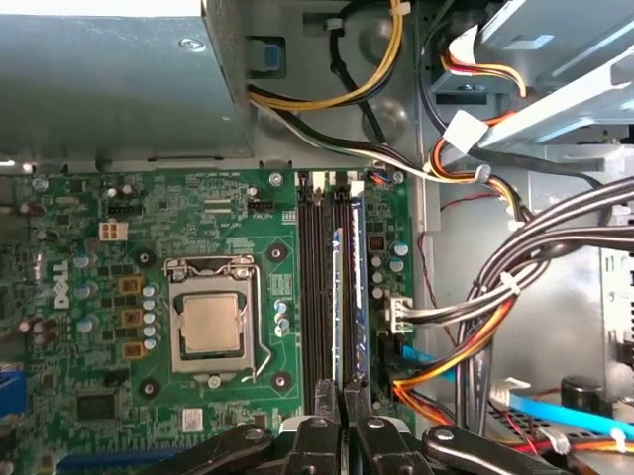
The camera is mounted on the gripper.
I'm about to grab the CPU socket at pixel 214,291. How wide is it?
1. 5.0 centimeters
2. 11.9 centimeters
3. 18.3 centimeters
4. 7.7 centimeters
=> 1.
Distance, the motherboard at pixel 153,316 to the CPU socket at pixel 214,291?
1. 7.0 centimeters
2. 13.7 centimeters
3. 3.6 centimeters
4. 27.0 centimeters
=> 3.
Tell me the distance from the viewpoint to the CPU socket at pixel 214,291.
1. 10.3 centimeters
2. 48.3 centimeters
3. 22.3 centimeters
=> 3.
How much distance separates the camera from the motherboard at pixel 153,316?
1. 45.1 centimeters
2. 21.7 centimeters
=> 2.
